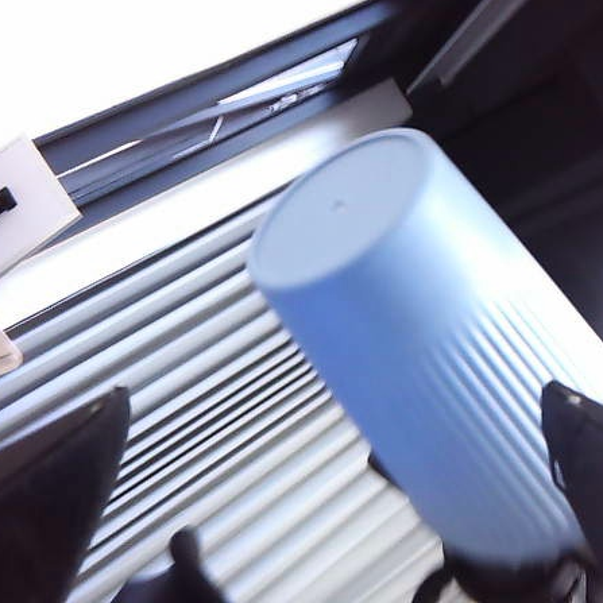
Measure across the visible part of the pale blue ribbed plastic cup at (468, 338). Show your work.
Physical size ≈ 7.8 cm
Endpoints: (361, 429), (545, 274)
Size in pixels = √((545 - 361)² + (429 - 274)²) = 241 px
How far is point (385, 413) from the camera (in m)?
0.193
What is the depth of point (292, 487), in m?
2.518
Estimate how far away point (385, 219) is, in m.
0.183
